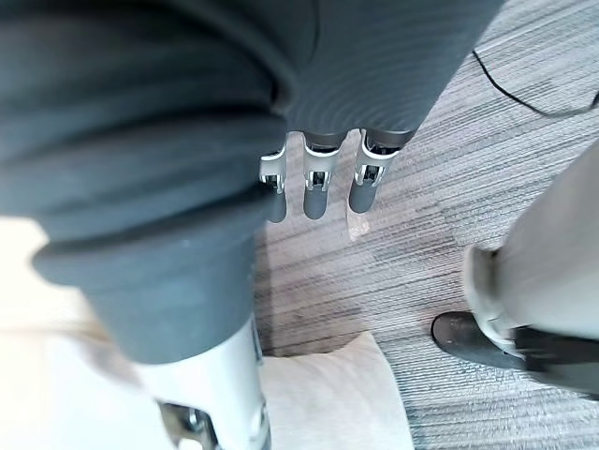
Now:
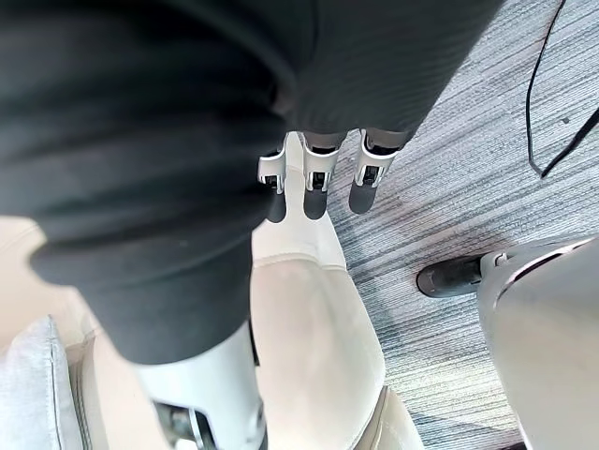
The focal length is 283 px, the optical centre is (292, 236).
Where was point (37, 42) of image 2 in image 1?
on the gripper
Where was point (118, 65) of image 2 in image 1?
on the gripper
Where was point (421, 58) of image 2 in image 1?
on the gripper
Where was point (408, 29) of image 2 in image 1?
on the gripper
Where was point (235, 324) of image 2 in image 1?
on the gripper
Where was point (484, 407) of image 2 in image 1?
out of view
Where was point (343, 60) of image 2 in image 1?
on the gripper
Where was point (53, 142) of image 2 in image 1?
on the gripper
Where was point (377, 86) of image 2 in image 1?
on the gripper
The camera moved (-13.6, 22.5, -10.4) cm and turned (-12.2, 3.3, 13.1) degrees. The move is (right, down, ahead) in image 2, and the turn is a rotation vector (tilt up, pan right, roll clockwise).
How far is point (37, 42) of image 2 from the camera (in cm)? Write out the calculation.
In image 1: it moves with the camera, so can't triangulate
Depth by eye ≈ 3.8 cm
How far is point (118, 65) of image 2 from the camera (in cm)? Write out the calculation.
In image 1: it moves with the camera, so can't triangulate
Depth by eye ≈ 4.1 cm
